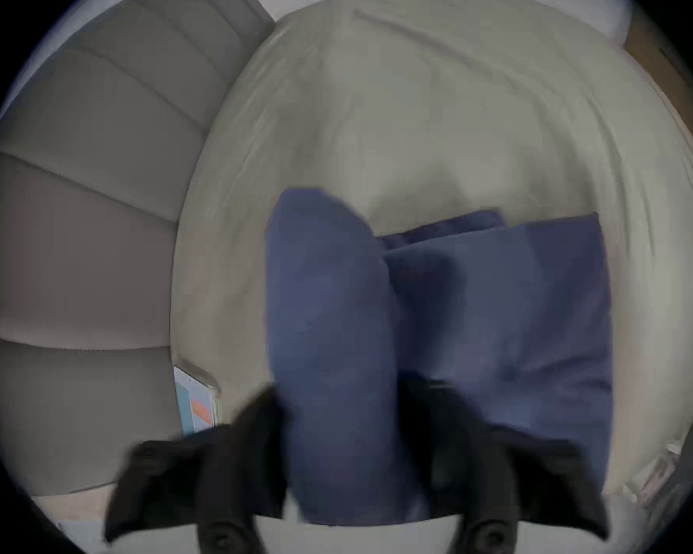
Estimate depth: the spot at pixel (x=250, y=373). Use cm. 18 cm
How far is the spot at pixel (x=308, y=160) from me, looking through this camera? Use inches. 7 in
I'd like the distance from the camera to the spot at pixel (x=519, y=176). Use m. 0.12 m
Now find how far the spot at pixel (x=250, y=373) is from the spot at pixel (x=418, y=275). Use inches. 7 in
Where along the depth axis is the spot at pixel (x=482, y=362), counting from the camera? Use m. 0.11 m
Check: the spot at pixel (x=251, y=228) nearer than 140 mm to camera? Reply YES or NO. NO
